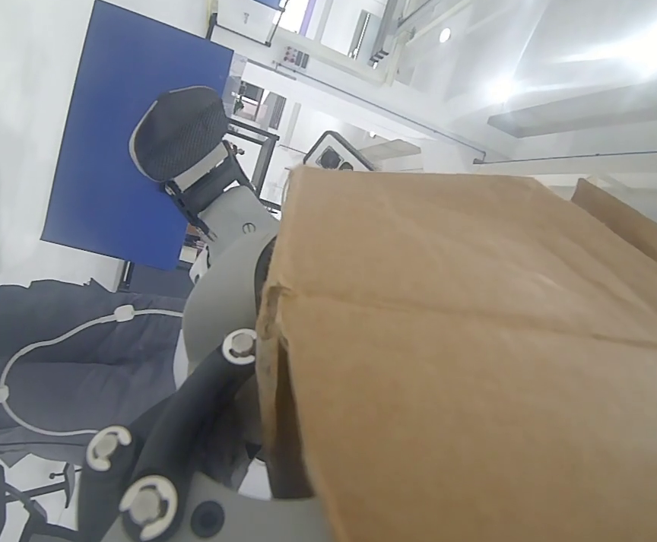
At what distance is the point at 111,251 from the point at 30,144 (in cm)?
25.1

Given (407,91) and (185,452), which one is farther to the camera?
(407,91)

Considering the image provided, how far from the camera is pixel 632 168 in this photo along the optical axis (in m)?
4.607

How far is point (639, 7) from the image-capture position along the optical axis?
3.859m

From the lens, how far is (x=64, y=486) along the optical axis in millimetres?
1284

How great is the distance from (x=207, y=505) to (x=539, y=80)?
249.68 inches

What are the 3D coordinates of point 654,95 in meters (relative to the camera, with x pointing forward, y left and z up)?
(4.197, -3.696, 1.983)

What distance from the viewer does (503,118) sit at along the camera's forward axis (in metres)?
5.851

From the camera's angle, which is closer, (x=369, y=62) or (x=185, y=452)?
(x=185, y=452)

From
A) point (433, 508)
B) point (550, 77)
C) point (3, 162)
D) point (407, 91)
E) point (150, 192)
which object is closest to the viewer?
point (433, 508)

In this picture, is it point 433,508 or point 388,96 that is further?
point 388,96

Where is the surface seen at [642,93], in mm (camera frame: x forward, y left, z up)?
(4289, -3625, 2039)

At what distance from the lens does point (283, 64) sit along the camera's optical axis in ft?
19.517

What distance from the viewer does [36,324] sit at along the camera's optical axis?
75.8 centimetres

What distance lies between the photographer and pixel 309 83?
5.936 metres

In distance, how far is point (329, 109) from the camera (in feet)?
20.119

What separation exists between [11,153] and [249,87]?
22.022ft

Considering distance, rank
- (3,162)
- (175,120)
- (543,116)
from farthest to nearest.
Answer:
(543,116)
(3,162)
(175,120)

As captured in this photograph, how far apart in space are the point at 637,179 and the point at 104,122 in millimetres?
5905

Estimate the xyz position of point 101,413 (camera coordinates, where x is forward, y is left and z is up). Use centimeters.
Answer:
(68.0, 45.5, -28.7)

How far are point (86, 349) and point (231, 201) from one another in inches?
29.74

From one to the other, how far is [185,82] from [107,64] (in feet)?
0.404

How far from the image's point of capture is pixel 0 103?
29.8 centimetres
